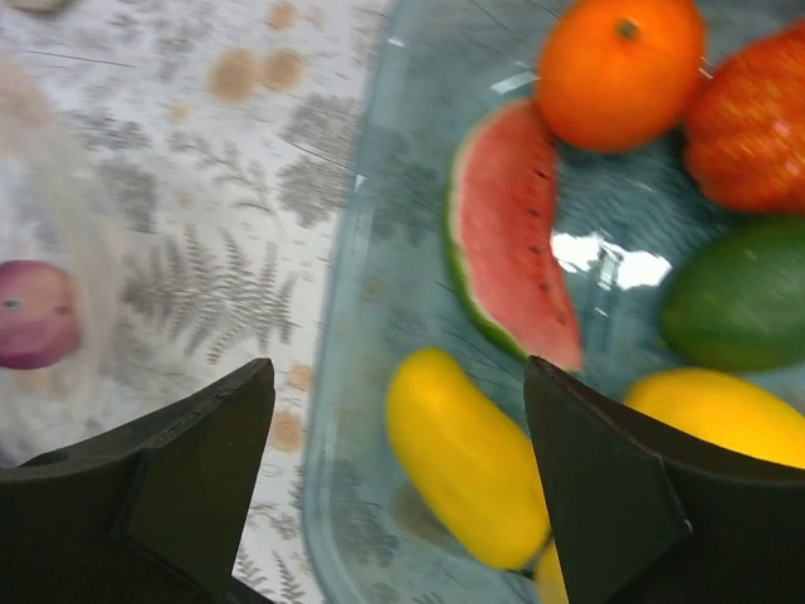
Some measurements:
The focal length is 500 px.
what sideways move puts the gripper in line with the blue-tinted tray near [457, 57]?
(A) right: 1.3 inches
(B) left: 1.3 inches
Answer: A
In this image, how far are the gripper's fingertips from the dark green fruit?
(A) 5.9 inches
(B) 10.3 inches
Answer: A
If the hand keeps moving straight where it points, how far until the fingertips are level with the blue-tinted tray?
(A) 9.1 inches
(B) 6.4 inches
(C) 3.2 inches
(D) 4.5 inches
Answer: A
